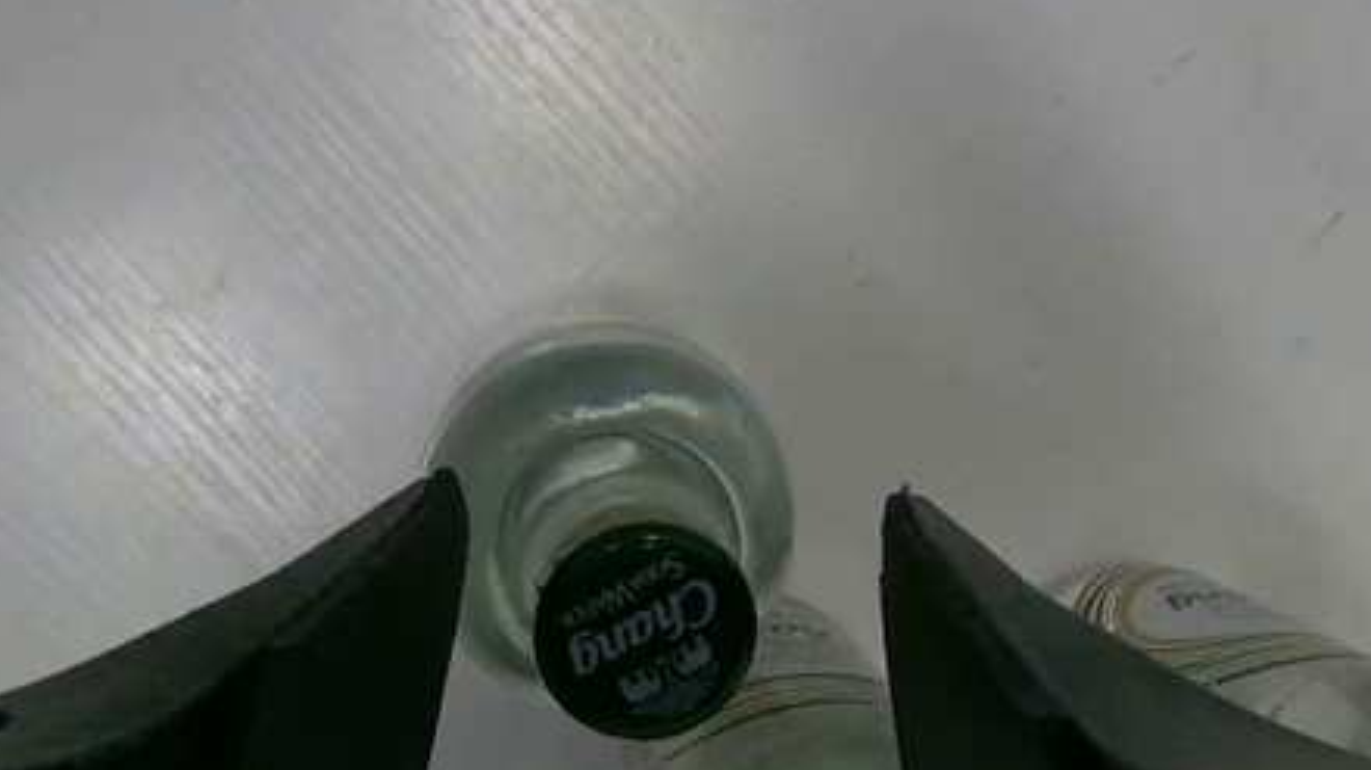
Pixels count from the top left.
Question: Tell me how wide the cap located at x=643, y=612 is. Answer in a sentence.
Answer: It's about 1.1 inches across.

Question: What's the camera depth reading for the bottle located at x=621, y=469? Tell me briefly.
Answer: 6.9 inches from the camera.

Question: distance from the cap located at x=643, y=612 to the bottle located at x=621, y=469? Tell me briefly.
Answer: Roughly 1.1 inches.

